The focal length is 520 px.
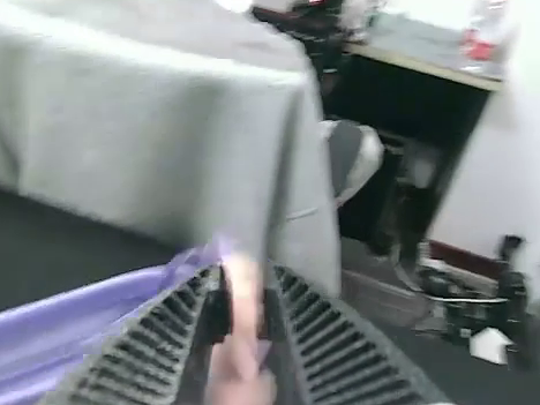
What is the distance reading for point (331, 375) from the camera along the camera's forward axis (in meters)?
0.094

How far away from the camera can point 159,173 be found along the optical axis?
0.497m

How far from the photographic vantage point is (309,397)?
9.1 cm

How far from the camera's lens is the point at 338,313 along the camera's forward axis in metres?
0.109

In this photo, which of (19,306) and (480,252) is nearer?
(19,306)

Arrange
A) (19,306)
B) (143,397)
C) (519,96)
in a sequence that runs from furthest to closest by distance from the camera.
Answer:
(519,96), (19,306), (143,397)

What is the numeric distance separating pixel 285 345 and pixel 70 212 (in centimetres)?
46.4

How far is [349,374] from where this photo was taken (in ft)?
0.311

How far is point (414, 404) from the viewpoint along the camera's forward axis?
8.9 cm

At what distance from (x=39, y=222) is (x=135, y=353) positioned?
45.2 centimetres

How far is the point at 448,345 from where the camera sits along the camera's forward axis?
448mm

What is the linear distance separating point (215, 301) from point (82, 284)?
14.36 inches

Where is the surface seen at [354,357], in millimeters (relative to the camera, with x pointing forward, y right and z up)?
(98, 16, -29)

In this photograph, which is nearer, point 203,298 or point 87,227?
point 203,298

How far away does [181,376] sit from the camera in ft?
0.309

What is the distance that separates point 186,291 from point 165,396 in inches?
1.12

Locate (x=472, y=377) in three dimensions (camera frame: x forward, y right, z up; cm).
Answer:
(42.4, 16.2, -14.0)
